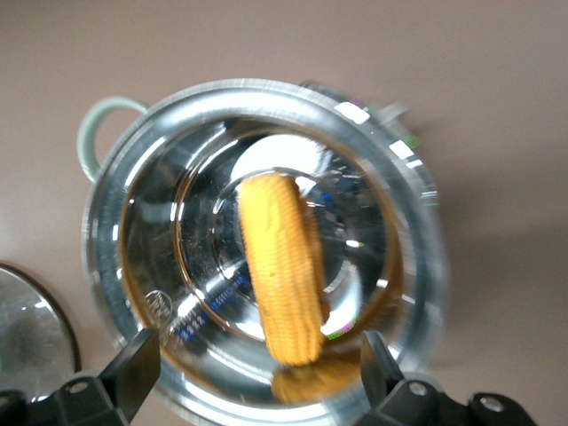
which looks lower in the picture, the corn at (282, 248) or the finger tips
the finger tips
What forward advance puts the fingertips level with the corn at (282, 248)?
6.4 cm
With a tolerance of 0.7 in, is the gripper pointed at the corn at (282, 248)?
no
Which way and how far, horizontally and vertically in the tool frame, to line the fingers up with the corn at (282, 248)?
right by 0.9 cm, up by 3.0 cm
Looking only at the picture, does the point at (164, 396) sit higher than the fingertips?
no
